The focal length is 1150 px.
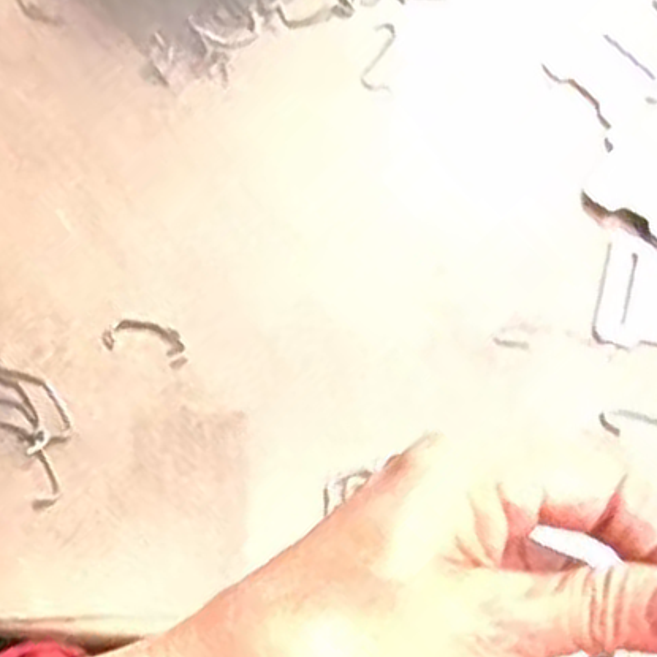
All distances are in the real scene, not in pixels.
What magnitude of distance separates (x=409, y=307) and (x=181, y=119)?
0.459 feet

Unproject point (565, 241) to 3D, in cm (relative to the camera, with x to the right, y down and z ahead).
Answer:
(10.4, -3.8, 50.3)

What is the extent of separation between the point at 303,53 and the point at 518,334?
0.174m

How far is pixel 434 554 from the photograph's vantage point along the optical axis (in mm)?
252

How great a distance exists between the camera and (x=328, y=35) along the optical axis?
55.3 centimetres

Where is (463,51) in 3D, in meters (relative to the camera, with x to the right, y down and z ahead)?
(0.064, -0.132, 0.551)

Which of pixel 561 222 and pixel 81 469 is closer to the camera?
pixel 81 469

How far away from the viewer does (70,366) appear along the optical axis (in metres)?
0.476

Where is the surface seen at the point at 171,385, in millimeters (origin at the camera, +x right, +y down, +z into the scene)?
(-64, 23, 471)

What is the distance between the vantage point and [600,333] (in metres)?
0.483

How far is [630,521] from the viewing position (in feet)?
0.871

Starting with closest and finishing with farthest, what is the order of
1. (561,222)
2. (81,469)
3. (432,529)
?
(432,529) < (81,469) < (561,222)

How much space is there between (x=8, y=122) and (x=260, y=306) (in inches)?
5.80

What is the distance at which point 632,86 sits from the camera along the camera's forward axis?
54.0 cm

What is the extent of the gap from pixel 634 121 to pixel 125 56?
0.237 meters

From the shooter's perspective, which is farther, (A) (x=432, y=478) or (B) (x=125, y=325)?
(B) (x=125, y=325)

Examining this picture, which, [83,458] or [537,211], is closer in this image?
[83,458]

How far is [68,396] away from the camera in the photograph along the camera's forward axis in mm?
471

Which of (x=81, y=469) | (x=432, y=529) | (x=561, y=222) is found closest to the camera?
(x=432, y=529)

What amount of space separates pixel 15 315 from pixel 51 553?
103mm

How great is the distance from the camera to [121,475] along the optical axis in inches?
17.94

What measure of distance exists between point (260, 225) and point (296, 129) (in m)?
0.055

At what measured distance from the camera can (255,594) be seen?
0.254 metres
